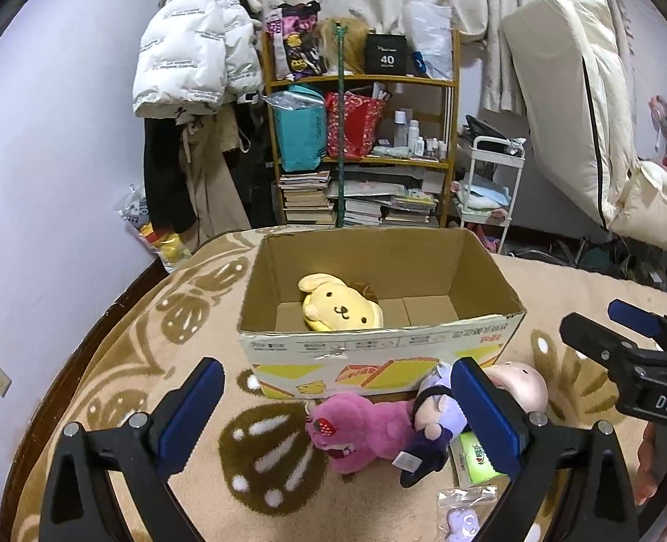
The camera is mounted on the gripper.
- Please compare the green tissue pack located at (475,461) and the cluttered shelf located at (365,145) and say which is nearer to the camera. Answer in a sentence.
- Weighing the green tissue pack located at (475,461) against the cluttered shelf located at (365,145) for camera distance, the nearer is the green tissue pack.
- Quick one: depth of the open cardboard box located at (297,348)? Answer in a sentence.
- Looking through the camera, the open cardboard box located at (297,348) is about 20.4 centimeters away.
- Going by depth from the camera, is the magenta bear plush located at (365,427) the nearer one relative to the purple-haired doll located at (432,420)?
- No.
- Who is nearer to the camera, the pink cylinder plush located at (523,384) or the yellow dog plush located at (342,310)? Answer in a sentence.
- Between the pink cylinder plush located at (523,384) and the yellow dog plush located at (342,310), the one more in the foreground is the pink cylinder plush.
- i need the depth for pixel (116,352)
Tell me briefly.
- Pixel (116,352) has a depth from the camera of 32.3 centimeters.
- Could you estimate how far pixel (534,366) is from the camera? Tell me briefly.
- Pixel (534,366) appears at a camera distance of 27.1 centimeters.
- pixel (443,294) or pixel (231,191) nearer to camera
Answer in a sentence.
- Out of pixel (443,294) and pixel (231,191), closest to the camera is pixel (443,294).
